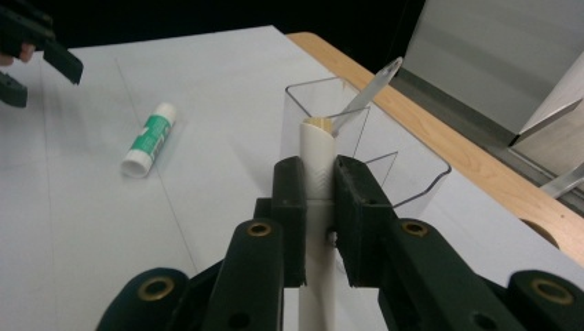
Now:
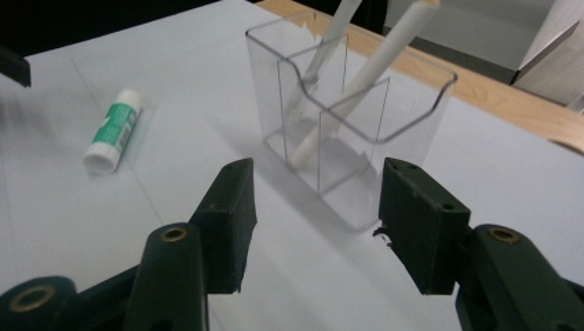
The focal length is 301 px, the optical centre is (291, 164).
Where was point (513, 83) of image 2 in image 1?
[511, 145]
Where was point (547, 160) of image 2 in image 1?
[519, 240]
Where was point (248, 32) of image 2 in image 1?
[287, 89]
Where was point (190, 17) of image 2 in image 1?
[228, 38]
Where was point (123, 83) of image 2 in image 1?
[160, 92]
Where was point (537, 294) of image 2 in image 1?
on the gripper
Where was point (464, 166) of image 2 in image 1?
[448, 231]
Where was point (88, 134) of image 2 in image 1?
[125, 137]
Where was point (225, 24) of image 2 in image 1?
[258, 52]
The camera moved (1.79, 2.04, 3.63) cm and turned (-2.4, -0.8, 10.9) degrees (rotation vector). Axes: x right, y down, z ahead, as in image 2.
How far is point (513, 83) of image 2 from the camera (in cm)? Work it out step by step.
In image 1: (511, 145)
Lens distortion: small
Without the rotation = (511, 145) rotated by (2.4, 0.8, -10.9) degrees = (510, 90)
Disparity in y = 90 − 83 = 7 px, too small to triangulate
Depth by eye ≈ 140.8 cm
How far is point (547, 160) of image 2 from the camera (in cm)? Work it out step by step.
In image 1: (519, 240)
Lens distortion: small
Without the rotation = (519, 240) rotated by (2.4, 0.8, -10.9) degrees = (533, 183)
Disparity in y = 183 − 160 = 23 px
Pixels from centre = 183 − 164 = 19 px
Depth = (focal length × move down − pixels from centre × move ahead) / disparity = (301 × 2.04 − 19 × 3.63) / 23 = (614.04 − 68.97) / 23 = 545.07 / 23 = 23.7 cm
